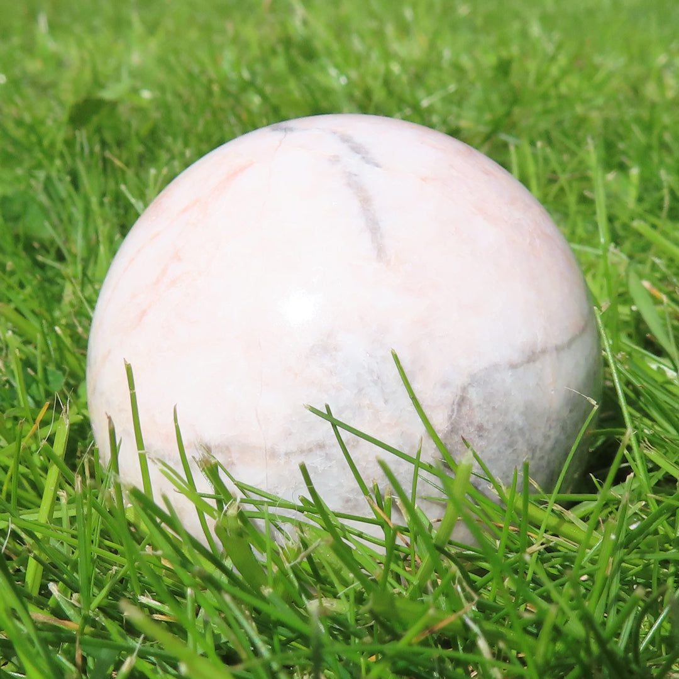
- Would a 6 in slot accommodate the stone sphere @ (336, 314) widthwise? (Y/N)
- Y
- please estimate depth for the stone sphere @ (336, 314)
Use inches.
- 8.9 in
